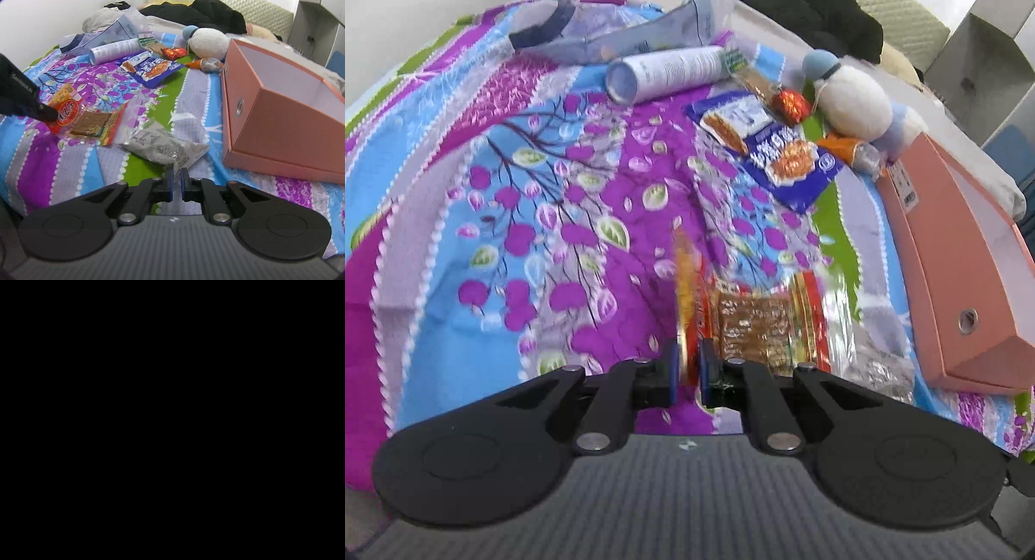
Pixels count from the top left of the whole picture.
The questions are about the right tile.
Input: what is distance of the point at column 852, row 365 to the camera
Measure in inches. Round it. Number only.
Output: 8
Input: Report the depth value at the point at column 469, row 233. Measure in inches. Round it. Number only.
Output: 7
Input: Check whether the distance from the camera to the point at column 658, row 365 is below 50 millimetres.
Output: Nope
